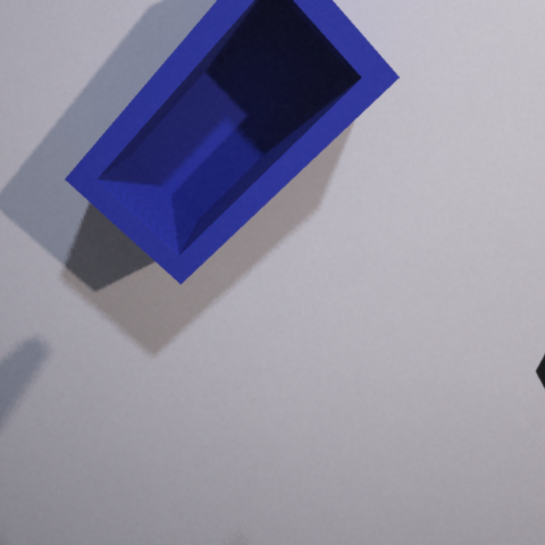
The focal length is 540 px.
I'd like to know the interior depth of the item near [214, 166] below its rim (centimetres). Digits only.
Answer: 4.4
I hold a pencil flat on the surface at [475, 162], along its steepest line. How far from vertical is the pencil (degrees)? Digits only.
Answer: 90
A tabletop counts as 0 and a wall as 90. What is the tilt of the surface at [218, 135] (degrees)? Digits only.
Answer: 0
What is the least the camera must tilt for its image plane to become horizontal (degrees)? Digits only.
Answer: 23
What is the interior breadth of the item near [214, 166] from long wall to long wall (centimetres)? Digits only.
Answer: 4.1
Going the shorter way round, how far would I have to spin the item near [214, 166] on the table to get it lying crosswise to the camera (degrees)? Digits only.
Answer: 44
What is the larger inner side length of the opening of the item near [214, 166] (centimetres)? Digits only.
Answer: 8.9
